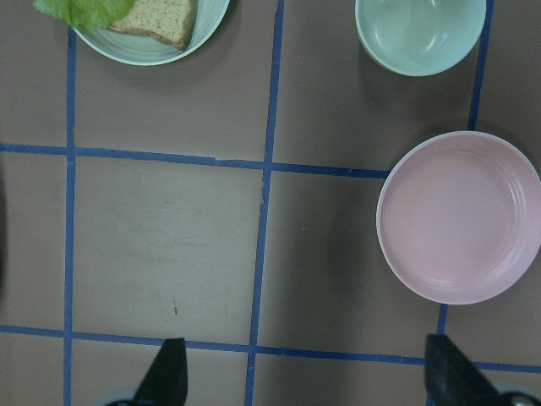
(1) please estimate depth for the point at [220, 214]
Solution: 493 millimetres
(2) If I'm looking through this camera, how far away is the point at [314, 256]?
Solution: 500 millimetres
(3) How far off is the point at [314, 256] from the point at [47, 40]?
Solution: 419 millimetres
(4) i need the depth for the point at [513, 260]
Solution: 478 millimetres
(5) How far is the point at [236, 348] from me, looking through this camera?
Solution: 516 millimetres
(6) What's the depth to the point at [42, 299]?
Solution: 509 millimetres
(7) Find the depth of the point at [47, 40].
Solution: 468 millimetres
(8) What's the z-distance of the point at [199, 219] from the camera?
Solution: 493 millimetres
